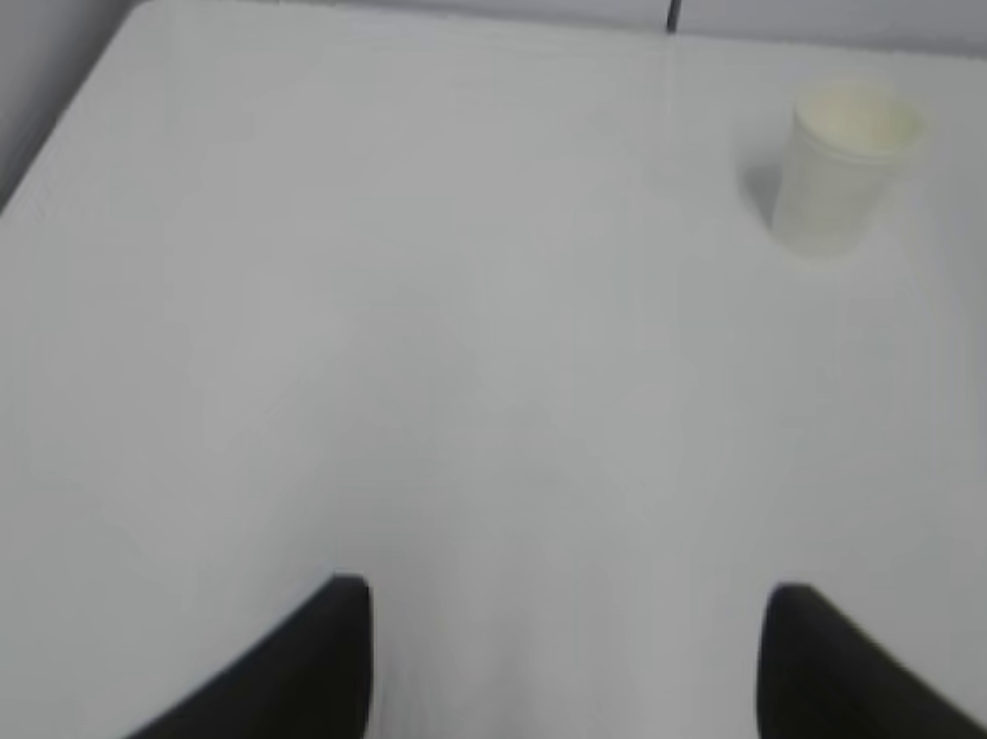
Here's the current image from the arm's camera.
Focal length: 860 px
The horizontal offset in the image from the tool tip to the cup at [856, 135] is 16 cm to the right.
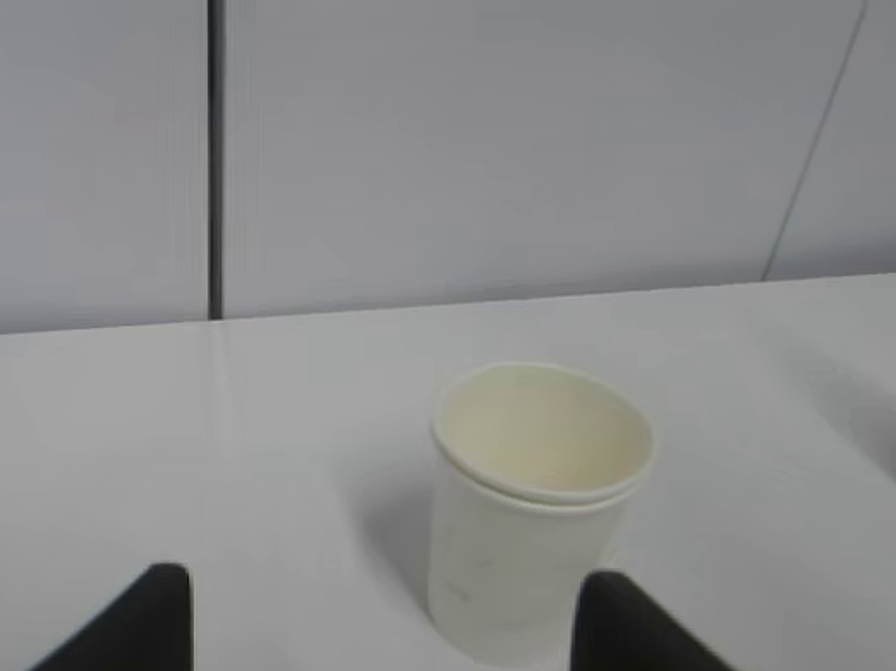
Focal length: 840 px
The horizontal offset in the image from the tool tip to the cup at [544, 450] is 6 cm to the right.
